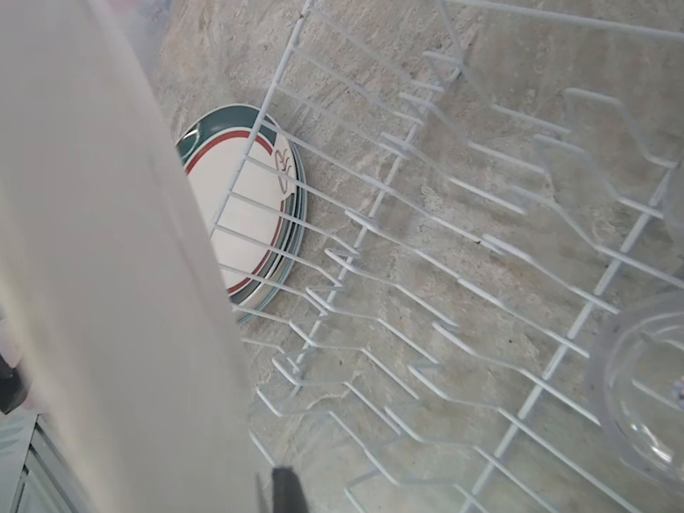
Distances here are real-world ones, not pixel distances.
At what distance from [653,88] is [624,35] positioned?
0.038 meters

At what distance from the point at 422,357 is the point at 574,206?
0.133 meters

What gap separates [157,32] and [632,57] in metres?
0.599

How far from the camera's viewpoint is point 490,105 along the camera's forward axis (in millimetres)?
354

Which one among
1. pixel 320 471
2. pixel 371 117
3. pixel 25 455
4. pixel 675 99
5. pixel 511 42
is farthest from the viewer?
pixel 25 455

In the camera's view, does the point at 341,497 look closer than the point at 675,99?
No

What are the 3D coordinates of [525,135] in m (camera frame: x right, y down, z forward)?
(0.118, -0.077, 0.342)

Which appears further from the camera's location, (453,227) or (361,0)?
(361,0)

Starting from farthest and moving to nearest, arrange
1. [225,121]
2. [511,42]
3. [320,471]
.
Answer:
[225,121] → [320,471] → [511,42]

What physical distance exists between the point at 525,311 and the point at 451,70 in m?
0.176

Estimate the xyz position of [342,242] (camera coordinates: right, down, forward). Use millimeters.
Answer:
(-4, -11, 396)

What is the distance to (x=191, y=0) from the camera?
58.6cm

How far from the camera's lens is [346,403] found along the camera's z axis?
381mm

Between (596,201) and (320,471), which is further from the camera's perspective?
(320,471)

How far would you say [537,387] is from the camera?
1.024ft

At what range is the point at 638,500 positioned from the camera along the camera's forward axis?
28.5 centimetres

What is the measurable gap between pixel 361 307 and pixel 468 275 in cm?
8.5

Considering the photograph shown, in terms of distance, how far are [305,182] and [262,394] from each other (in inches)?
7.02

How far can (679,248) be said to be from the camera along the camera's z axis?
0.950ft

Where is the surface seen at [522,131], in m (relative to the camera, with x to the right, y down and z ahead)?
(0.117, -0.080, 0.344)

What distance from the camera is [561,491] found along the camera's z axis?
0.990 feet

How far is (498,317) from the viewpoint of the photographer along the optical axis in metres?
0.333

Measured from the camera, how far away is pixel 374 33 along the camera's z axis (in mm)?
421
